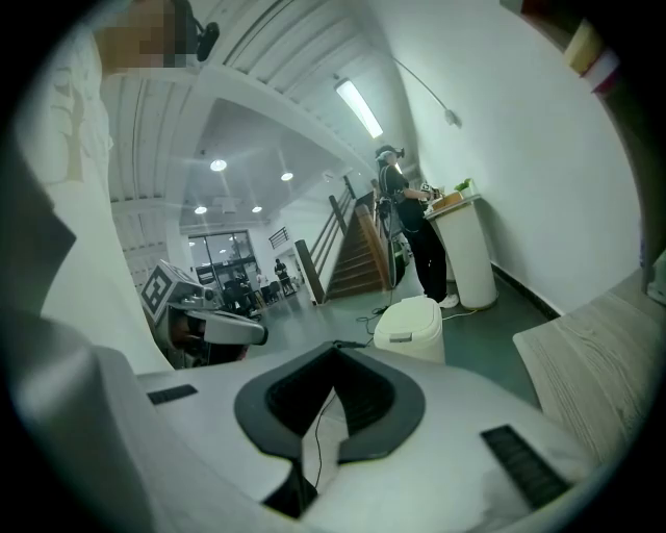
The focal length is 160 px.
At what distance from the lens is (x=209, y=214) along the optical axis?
19.229ft

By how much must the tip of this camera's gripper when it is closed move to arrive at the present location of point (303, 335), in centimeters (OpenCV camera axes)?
(-35.3, 88.1, 173.7)

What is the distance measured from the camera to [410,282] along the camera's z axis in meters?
2.178

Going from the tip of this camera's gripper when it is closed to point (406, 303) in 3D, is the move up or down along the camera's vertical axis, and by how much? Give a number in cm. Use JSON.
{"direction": "down", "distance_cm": 13.4}

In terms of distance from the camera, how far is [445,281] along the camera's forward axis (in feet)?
3.882

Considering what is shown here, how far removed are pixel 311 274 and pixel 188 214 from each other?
6.461m

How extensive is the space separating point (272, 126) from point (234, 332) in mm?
5533

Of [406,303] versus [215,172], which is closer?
[406,303]

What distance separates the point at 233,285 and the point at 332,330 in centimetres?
307.3

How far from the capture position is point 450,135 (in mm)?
975

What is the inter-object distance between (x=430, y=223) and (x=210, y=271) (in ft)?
27.552

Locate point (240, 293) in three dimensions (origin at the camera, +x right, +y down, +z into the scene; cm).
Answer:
(-224.9, 78.2, 352.0)

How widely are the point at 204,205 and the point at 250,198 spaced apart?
199.3cm

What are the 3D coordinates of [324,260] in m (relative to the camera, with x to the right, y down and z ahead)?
(-0.175, -0.014, 3.451)

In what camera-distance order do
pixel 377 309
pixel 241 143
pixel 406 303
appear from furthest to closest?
1. pixel 241 143
2. pixel 377 309
3. pixel 406 303

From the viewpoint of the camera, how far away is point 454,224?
37.30 inches

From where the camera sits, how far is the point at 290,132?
400.0cm

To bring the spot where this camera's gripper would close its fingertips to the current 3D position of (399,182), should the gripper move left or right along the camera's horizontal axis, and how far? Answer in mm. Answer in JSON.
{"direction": "right", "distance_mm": 576}

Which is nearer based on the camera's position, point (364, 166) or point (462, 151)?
point (462, 151)

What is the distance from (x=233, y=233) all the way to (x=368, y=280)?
7.209 meters

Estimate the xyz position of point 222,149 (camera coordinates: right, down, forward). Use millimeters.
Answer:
(-3339, -3409, 3580)

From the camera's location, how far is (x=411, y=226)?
1.209m

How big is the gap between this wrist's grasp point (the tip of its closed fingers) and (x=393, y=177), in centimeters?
144.1

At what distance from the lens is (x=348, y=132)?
7.902ft

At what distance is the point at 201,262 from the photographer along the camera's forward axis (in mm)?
6145

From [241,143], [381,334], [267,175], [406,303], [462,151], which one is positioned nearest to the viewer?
[381,334]
